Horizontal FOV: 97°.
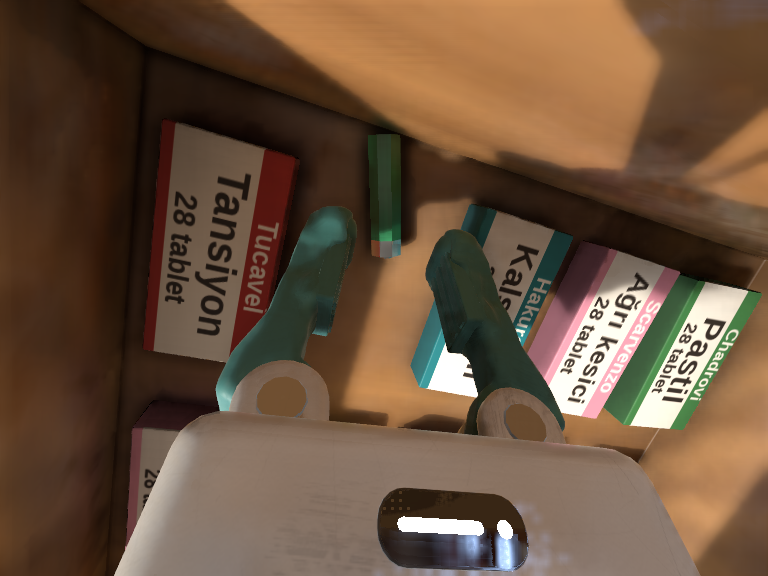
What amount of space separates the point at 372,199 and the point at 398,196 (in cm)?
1.1

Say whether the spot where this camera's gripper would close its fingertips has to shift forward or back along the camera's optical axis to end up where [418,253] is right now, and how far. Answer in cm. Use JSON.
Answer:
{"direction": "forward", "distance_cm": 4.2}

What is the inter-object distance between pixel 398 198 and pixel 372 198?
11mm

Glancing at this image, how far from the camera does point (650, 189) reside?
107 mm

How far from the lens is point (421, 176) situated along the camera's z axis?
15.2 centimetres

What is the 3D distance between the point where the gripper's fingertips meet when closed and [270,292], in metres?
0.056

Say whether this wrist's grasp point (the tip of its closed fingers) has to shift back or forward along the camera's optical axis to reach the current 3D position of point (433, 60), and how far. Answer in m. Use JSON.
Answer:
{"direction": "back", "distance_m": 0.064}

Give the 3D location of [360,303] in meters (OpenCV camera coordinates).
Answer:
(-0.012, 0.008, 0.168)

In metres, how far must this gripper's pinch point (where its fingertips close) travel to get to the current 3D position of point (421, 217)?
0.043

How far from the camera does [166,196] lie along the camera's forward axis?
0.121 meters

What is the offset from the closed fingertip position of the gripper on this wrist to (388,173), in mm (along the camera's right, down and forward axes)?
(-1, -31, 14)

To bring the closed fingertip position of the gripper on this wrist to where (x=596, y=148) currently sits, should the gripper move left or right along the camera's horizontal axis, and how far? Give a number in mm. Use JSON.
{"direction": "right", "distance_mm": 47}

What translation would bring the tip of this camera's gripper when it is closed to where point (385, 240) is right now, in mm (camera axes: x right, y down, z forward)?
(-3, -5, 23)

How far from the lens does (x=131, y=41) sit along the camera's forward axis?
0.114 m

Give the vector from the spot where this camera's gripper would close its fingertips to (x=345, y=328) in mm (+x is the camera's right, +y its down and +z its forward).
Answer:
(-23, 35, 49)

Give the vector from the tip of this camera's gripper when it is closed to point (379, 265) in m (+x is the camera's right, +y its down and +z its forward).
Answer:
(-0.005, 0.004, 0.041)

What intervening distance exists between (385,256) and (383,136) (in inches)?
1.89

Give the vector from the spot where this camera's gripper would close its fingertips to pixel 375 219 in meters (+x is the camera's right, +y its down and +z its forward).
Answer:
(-0.007, -0.014, 0.022)

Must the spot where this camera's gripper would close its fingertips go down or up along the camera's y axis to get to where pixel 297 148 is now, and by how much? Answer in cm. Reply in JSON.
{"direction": "up", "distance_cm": 4.3}

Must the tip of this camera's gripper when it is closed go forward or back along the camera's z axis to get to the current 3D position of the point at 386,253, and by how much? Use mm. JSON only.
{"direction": "forward", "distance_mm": 25}
